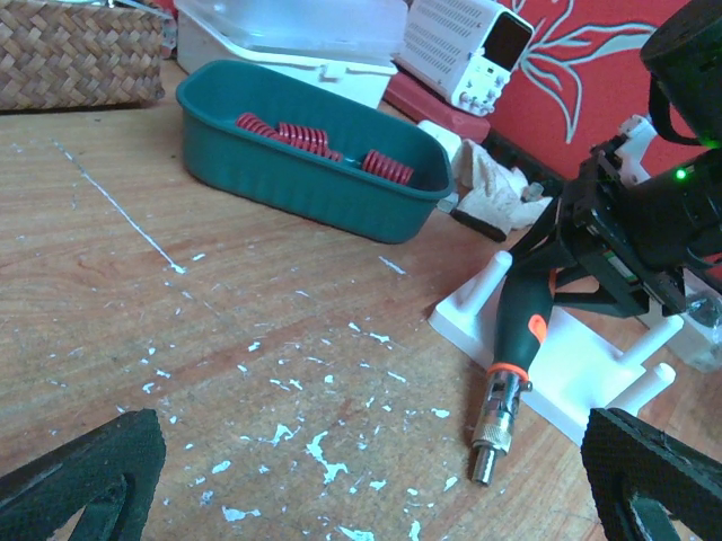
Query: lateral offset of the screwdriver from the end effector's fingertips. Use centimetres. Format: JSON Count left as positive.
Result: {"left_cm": -9.8}
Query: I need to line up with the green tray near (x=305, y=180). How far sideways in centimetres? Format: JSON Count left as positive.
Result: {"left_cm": 5.5}
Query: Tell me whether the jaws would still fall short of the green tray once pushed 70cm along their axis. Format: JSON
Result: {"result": false}
